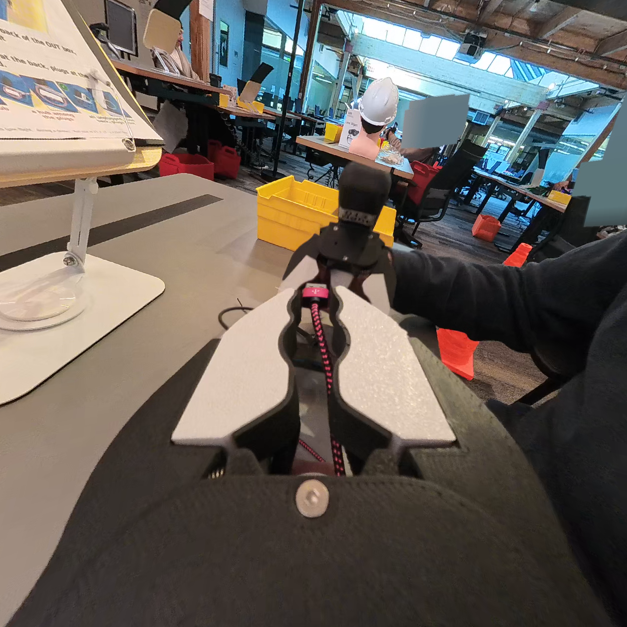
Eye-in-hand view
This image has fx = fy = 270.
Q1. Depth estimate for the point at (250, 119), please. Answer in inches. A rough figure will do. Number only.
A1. 132

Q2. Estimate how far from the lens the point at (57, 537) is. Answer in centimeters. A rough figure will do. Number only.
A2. 17

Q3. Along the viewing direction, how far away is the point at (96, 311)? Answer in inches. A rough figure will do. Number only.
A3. 13

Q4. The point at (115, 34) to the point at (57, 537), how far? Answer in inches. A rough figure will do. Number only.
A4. 146

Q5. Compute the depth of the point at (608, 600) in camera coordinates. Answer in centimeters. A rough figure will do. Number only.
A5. 19

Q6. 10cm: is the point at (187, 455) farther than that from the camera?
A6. Nope

